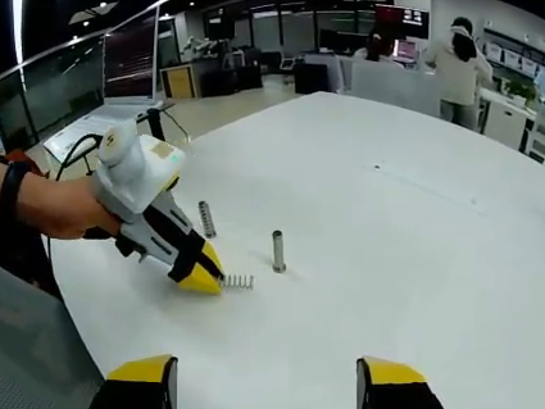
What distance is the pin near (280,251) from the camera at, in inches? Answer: 12.2in
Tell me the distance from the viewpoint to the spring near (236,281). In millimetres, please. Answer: 318mm
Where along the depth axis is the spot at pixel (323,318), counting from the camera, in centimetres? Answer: 26.7cm
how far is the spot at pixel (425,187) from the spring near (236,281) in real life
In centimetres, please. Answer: 39.8cm
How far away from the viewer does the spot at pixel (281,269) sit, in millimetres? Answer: 327mm
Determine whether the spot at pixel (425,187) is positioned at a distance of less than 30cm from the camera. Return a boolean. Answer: false
